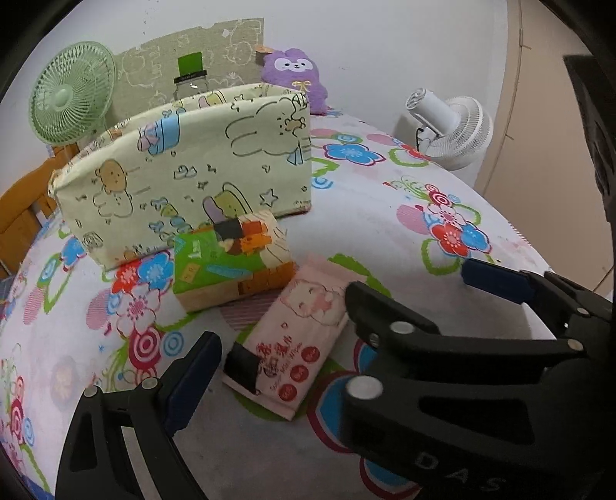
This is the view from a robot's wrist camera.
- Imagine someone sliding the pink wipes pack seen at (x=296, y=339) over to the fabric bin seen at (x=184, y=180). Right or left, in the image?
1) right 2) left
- 2
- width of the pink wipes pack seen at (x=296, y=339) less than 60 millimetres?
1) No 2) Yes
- 2
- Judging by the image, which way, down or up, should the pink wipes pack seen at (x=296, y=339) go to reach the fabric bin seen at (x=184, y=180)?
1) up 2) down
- 1
